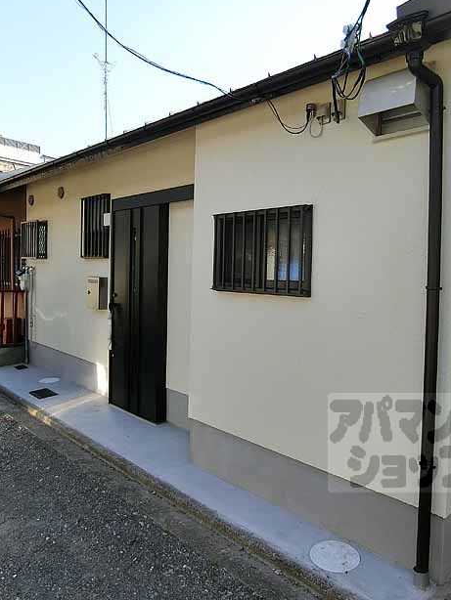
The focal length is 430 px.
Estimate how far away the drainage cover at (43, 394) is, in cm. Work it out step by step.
Endpoints: (29, 393), (57, 394)
Real size ≈ 33.5 cm
Size in pixels = √((57 - 29)² + (394 - 393)²) = 28 px
Depth = focal length × real size / size in pixels = 430 × 33.5 / 28 = 514.5 cm
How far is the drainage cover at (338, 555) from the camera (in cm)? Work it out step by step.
Endpoints: (309, 552), (360, 561)
Real size ≈ 28.0 cm
Size in pixels = √((360 - 309)² + (561 - 552)²) = 52 px
Depth = focal length × real size / size in pixels = 430 × 28.0 / 52 = 231.5 cm
